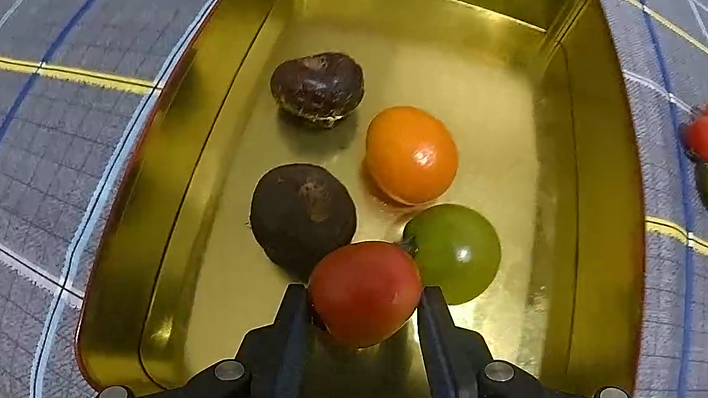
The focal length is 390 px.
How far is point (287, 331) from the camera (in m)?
0.09
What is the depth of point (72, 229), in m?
0.15
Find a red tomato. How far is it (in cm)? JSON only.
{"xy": [364, 294], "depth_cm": 10.2}
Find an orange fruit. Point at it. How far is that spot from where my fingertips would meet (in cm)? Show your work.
Where the fingertips would meet: at (361, 296), depth ≈ 13.1 cm
Orange fruit: at (410, 155), depth ≈ 14.1 cm
Ahead = object depth − fingertip depth = 14.1 − 13.1 = 1.0 cm
Right of the fingertips ≈ 1.8 cm
Down from the fingertips ≈ -4.9 cm
Straight-line distance = √(ahead² + right² + down²) = √(1.0² + 1.8² + (-4.9)²) = 5.3 cm
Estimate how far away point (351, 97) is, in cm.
15.5
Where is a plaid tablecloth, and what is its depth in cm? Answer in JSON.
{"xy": [42, 146], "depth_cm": 15.9}
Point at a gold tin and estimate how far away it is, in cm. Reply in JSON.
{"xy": [584, 120], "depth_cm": 17.6}
